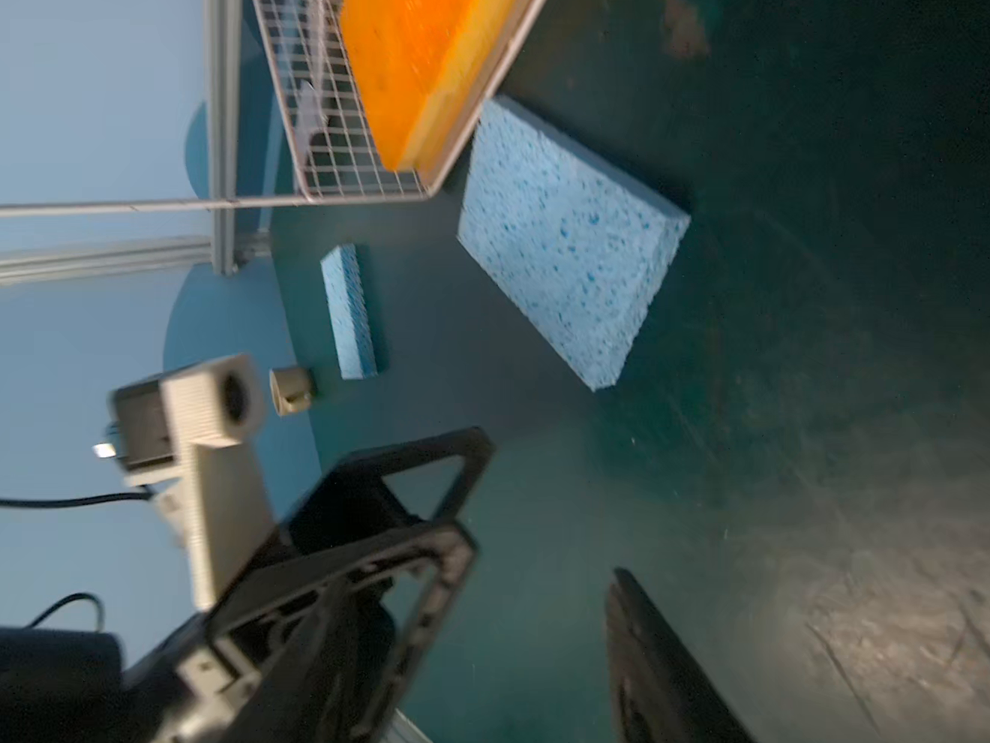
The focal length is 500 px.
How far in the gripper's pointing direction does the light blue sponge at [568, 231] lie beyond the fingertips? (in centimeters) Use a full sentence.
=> Measured along the approach axis, the fingertips are short of the light blue sponge at [568, 231] by 14.0 cm.
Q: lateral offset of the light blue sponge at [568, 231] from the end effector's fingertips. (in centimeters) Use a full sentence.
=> The arm's lateral step to align the jaws with the light blue sponge at [568, 231] is 4.3 cm to the right.
